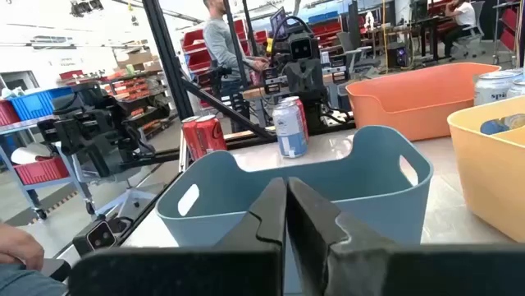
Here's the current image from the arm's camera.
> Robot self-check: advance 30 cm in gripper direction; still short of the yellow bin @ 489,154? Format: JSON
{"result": false}
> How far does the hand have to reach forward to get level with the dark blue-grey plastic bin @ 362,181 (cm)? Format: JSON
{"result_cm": 25.5}
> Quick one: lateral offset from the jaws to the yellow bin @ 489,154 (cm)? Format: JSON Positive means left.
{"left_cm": -21.5}
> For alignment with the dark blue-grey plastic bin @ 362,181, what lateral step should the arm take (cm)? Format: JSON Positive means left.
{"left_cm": -13.8}
